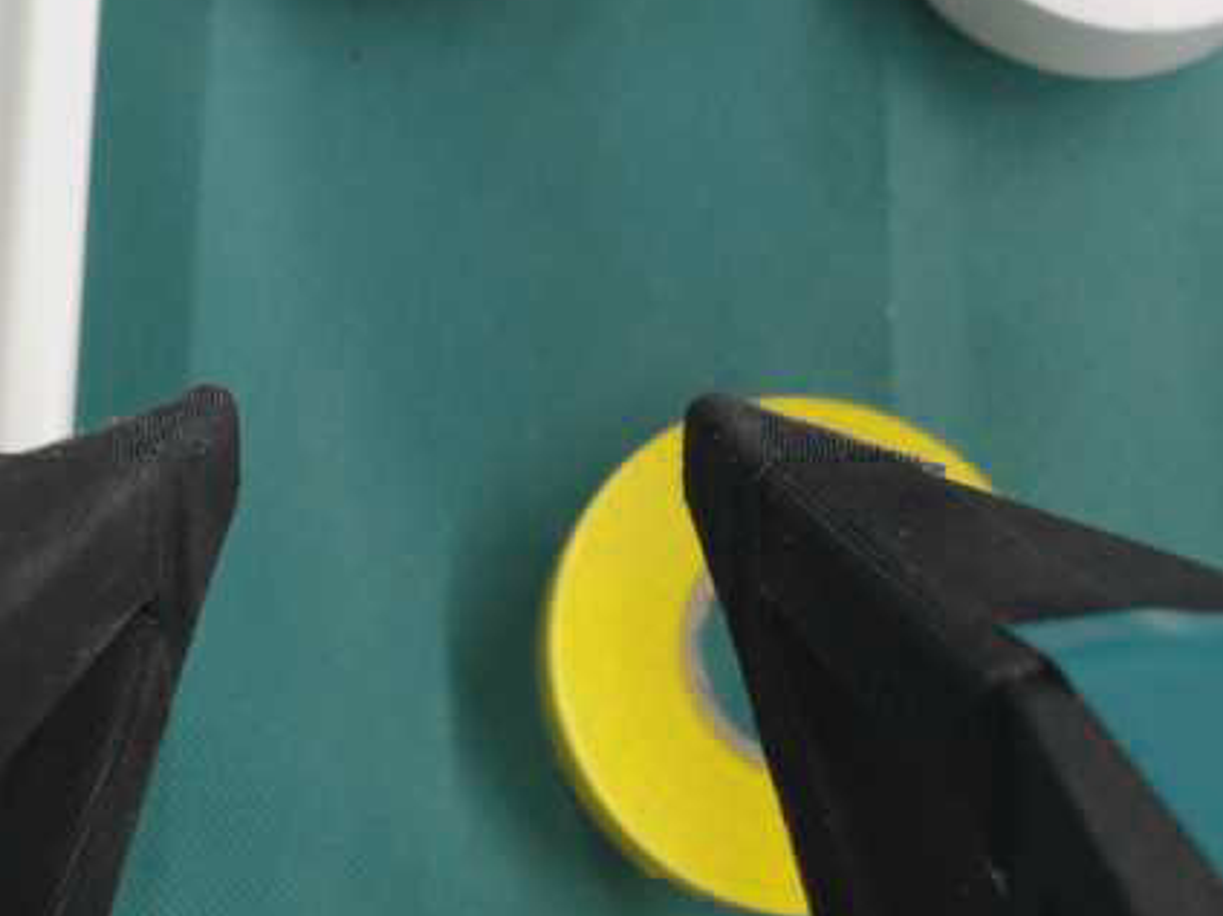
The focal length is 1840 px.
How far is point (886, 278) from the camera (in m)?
0.30
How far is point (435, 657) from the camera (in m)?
0.28
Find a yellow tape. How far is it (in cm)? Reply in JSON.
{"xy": [677, 787], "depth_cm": 25.5}
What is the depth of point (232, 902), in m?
0.27
